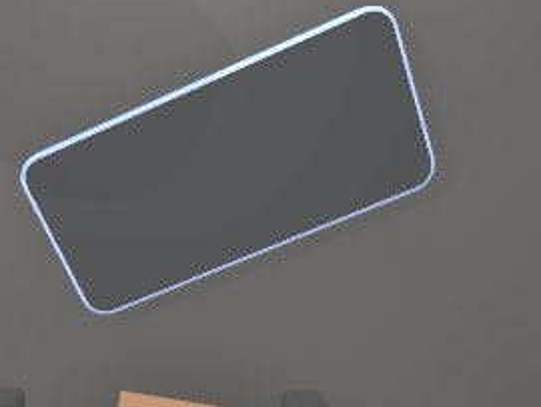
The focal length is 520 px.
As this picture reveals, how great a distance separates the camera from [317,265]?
0.24 meters

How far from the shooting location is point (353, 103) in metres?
0.22

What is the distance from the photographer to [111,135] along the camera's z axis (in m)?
0.20

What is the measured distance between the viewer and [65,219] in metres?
0.20

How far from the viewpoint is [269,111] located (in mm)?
213

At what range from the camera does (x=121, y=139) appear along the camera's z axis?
0.20 m

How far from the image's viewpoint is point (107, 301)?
217mm
